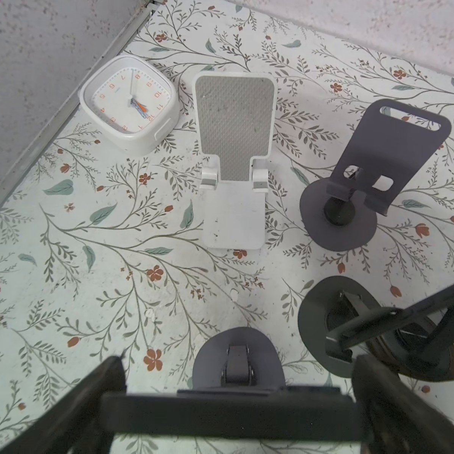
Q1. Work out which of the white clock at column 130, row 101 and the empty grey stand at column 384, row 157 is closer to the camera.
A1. The empty grey stand

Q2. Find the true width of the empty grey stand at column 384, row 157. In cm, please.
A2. Around 6.0 cm

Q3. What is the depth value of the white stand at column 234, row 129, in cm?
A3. Around 21.3 cm

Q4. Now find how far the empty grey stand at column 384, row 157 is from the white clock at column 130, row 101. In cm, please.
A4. Around 26.7 cm

